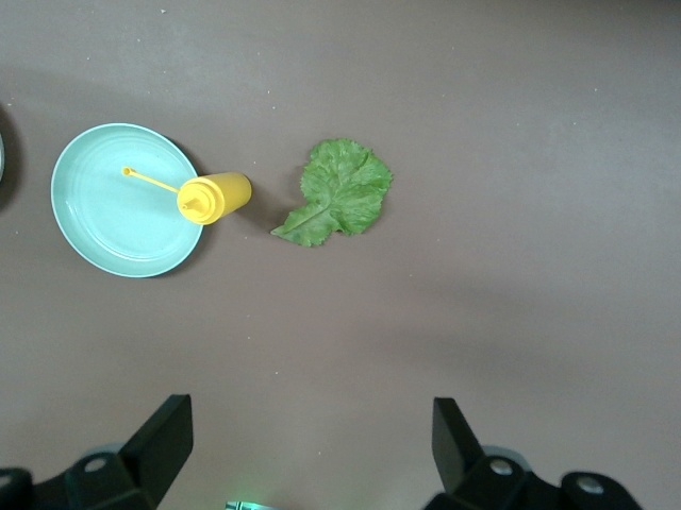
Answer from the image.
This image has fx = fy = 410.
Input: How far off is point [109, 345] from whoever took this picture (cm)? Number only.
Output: 60.2
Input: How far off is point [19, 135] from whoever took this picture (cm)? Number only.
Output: 53.2
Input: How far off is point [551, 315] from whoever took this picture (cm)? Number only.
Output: 58.3
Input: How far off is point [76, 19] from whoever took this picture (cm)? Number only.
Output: 49.9
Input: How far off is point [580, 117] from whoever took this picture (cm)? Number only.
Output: 52.0
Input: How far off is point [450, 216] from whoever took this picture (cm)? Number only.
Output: 55.2
